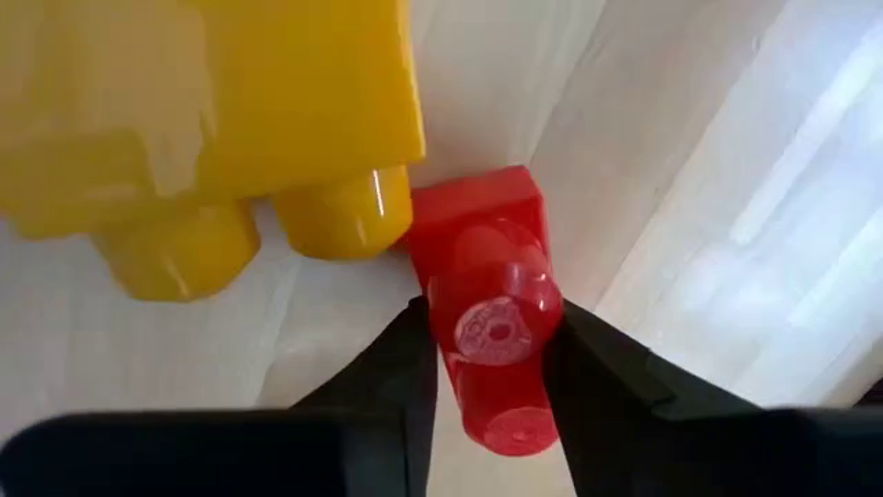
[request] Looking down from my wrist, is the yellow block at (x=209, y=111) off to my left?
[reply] Yes
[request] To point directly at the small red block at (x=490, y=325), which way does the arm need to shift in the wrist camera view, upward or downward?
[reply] Up
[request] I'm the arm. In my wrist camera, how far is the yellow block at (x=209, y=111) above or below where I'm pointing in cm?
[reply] Up: 5.2 centimetres
